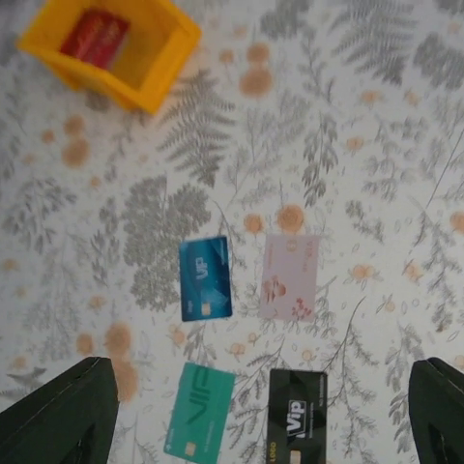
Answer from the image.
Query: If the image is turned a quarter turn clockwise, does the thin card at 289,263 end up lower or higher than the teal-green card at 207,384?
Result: lower
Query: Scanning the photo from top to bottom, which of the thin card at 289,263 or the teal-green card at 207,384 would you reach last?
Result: the teal-green card
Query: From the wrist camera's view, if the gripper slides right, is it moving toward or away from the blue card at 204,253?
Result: away from
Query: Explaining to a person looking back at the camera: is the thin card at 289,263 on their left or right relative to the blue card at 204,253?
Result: left
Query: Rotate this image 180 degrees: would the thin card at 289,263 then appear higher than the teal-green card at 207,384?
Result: no
